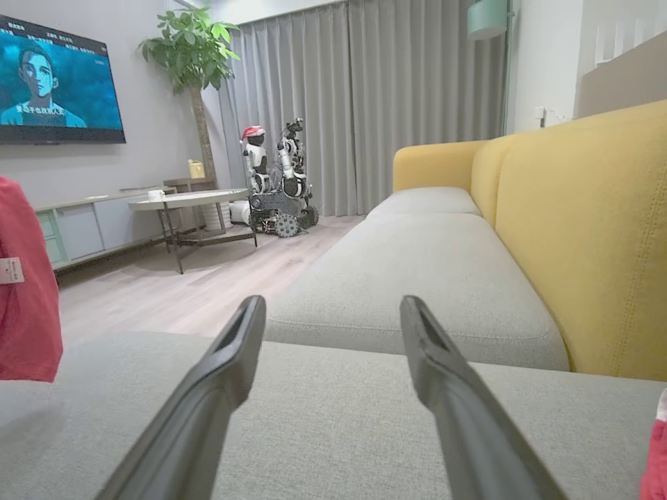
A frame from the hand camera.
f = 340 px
further back: the point at (387, 170) or the point at (510, 132)	The point at (387, 170).
the point at (56, 480) → the point at (489, 269) length	0.80 m.
true distance the point at (510, 132) to the point at (348, 48)	1.74 m.
